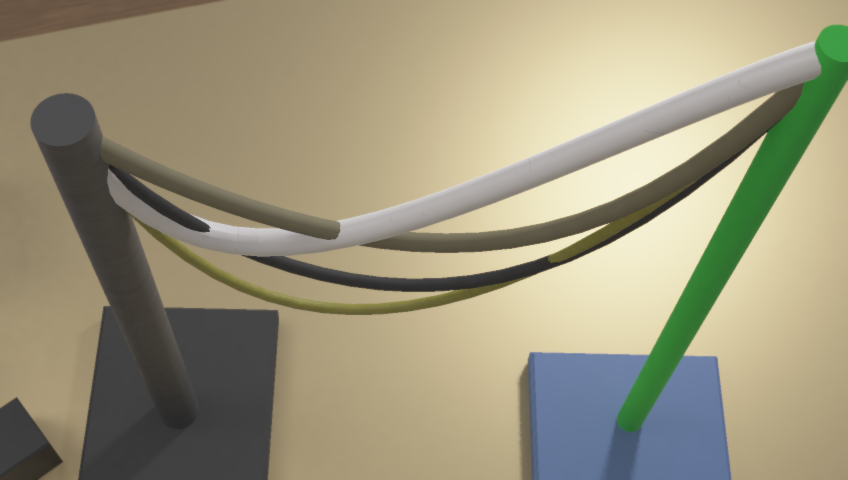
Operator: Depth comparison between pixel <584, 154> and pixel <100, 335>: which is farther? Answer in a sentence.
Robot: Pixel <100, 335> is the farther one.
Operator: Depth comparison between pixel <667, 421> and pixel <552, 153>: which is farther? Answer in a sentence.
Robot: Pixel <667, 421> is the farther one.
Operator: Depth comparison between pixel <557, 422> and pixel <175, 112>: which is farther? Answer in a sentence.
Robot: Pixel <175, 112> is the farther one.
Operator: So how far away from us is pixel <606, 265> in this picture (cm)? A rough figure will do. Tell me briefly.
Robot: Somewhere near 68 cm.
Operator: How far does pixel <175, 112> sit from pixel <606, 265> (cm)? A rough figure will do. Answer in a sentence.
Robot: They're about 27 cm apart.
Operator: distance pixel <584, 154> and pixel <667, 421>
[cm] A rough figure will do. Answer in a sentence.
Robot: They're about 27 cm apart.
